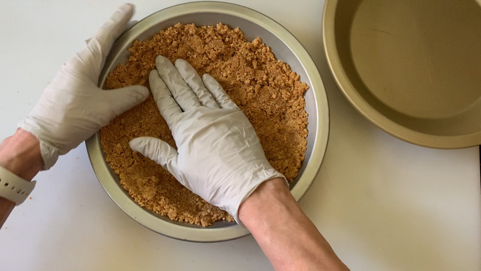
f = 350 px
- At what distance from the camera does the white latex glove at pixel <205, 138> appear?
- Depth: 355 mm.
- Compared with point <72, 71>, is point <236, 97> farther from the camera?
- yes
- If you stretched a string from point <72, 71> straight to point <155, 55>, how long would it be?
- ~88 mm
